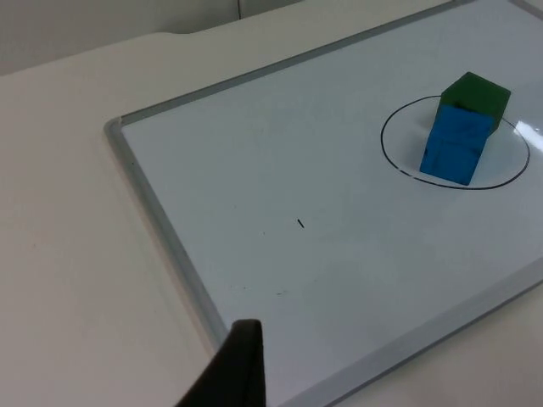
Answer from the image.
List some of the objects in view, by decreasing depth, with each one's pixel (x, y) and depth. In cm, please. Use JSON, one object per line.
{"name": "green cube", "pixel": [473, 92], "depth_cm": 51.7}
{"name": "whiteboard", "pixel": [290, 196], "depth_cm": 50.8}
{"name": "blue cube", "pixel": [456, 142], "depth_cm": 47.9}

